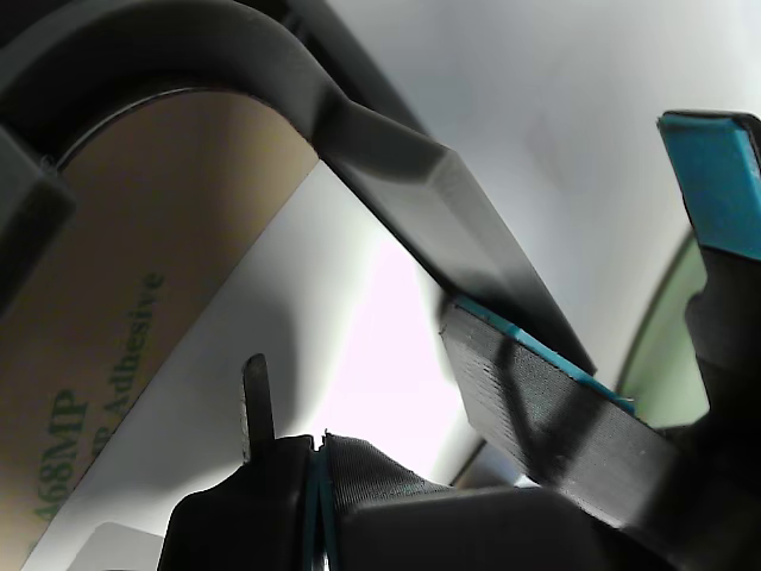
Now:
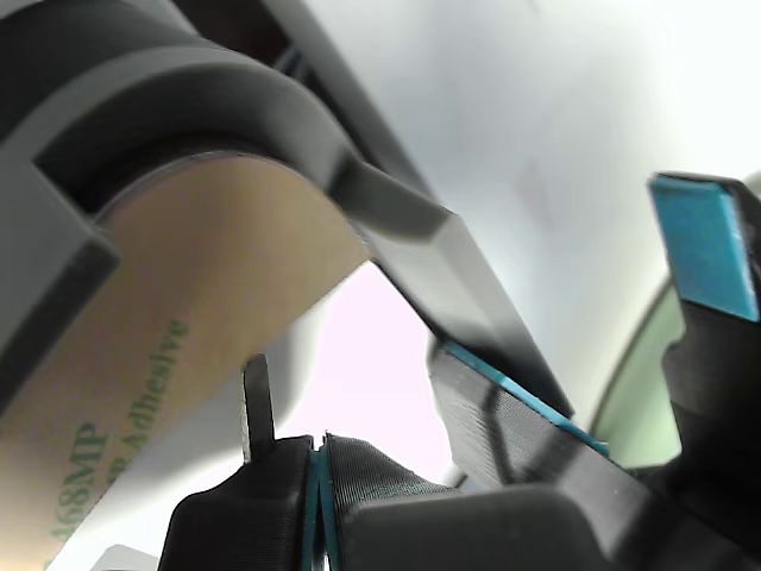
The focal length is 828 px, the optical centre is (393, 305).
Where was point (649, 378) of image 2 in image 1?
[675, 333]
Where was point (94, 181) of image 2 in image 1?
[57, 130]
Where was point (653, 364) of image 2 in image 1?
[677, 319]
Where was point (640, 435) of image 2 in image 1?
[667, 394]
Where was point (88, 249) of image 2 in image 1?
[38, 193]
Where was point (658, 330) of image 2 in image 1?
[680, 285]
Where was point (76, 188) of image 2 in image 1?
[38, 138]
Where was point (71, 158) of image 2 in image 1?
[32, 107]
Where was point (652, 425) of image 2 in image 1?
[679, 382]
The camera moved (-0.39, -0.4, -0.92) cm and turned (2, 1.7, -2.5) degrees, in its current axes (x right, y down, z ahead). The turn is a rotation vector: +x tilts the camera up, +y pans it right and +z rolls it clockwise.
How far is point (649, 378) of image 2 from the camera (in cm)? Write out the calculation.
In image 1: (675, 333)
Lens distortion: too large to triangulate
Estimated depth ≈ 54.0 cm
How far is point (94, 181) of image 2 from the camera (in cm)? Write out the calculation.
In image 1: (57, 130)
Lens distortion: too large to triangulate
Estimated depth ≈ 9.6 cm
